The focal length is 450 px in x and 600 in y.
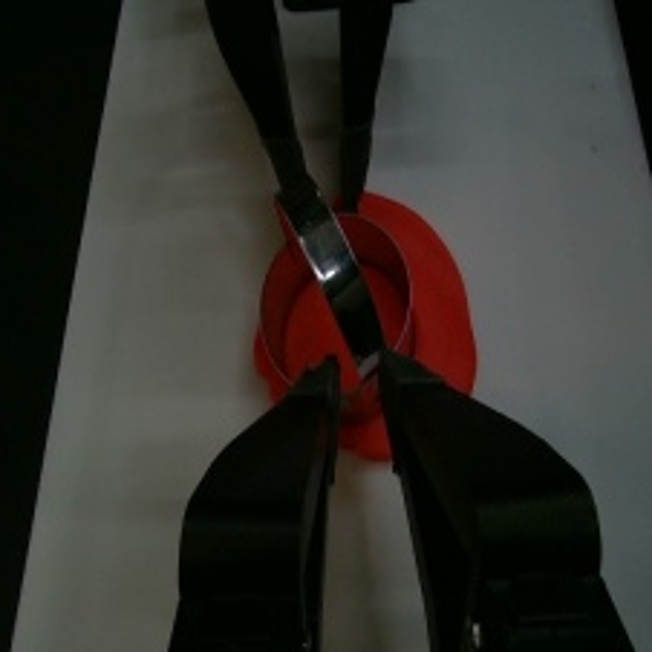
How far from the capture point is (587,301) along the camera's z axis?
191 mm

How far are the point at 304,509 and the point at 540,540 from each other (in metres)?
0.037

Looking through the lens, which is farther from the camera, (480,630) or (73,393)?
(73,393)

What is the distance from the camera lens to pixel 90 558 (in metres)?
0.184

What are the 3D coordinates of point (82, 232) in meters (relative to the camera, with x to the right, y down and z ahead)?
(-0.122, -0.035, 0.226)

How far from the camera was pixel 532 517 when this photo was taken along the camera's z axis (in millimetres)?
70

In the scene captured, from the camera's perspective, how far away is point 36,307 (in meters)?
0.217

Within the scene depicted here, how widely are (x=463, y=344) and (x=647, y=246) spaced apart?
3.63 inches

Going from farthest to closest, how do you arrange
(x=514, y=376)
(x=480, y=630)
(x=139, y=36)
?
1. (x=139, y=36)
2. (x=514, y=376)
3. (x=480, y=630)

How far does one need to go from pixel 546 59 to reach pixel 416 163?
8.1 cm

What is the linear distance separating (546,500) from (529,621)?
1.4cm

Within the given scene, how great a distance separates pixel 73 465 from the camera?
195 mm

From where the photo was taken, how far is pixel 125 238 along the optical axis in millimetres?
223

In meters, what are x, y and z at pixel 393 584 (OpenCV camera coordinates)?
(0.025, 0.073, 0.169)

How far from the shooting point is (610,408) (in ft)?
0.585

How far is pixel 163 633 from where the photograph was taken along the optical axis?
6.82 inches

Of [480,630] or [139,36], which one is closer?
[480,630]

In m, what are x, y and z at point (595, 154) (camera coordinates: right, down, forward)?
(0.128, -0.061, 0.209)

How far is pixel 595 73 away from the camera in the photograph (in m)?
0.221

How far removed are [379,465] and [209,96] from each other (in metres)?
0.169

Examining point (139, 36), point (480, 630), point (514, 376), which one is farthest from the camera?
point (139, 36)

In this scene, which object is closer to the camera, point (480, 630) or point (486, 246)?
point (480, 630)

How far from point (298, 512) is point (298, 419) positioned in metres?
0.028
